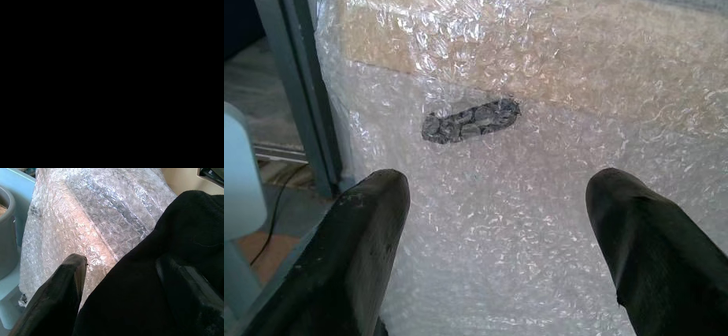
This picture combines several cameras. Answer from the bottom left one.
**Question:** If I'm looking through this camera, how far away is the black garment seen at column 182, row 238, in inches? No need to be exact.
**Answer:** 4 in.

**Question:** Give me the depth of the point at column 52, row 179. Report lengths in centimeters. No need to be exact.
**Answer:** 16 cm.

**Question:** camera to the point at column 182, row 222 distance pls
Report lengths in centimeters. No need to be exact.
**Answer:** 10 cm.

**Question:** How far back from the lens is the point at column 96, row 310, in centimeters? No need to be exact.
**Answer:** 8 cm.

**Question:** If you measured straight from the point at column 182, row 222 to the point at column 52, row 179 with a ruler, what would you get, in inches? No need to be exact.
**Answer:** 6 in.

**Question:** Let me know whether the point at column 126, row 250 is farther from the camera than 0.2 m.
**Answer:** No.

